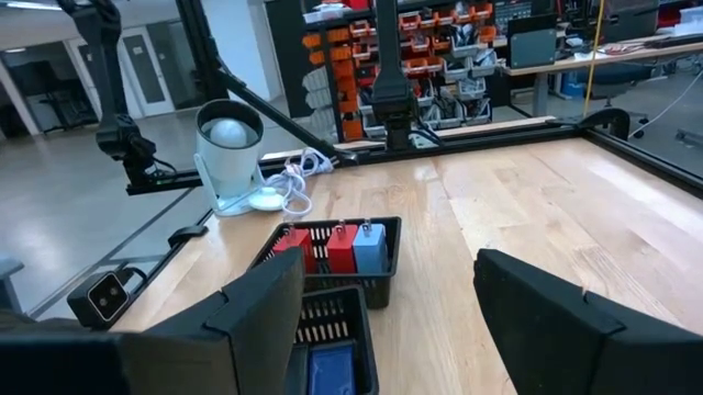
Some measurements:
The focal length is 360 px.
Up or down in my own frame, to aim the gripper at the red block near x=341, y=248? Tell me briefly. Move the gripper down.
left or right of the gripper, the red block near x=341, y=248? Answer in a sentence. In this image, the red block near x=341, y=248 sits on the gripper's left.
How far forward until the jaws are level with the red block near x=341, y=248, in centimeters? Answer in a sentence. The along-axis distance from the fingertips to the red block near x=341, y=248 works out to 23.5 cm.
